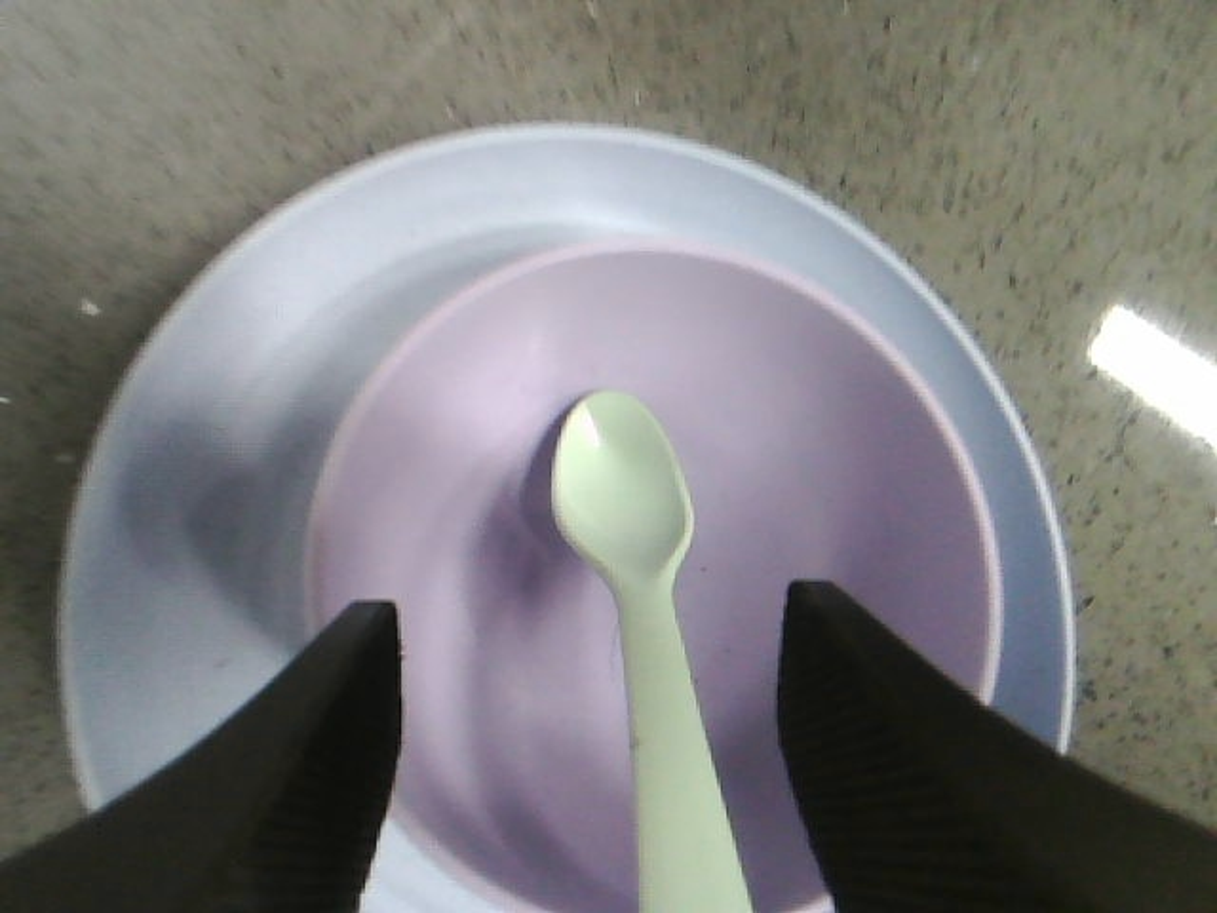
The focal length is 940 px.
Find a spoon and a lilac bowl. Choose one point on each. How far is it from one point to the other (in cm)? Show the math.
Spoon: pixel (622, 508), depth ≈ 21.9 cm
Lilac bowl: pixel (826, 461), depth ≈ 22.0 cm
Offset across the image ≈ 4.9 cm
Depth offset = 22.0 - 21.9 = 0.1 cm
Total distance = √(offset across the image² + depth offset²) = √(4.9² + 0.1²) = 4.9 cm
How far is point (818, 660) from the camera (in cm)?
10.5
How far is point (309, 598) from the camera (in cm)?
17.5
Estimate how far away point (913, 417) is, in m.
0.201
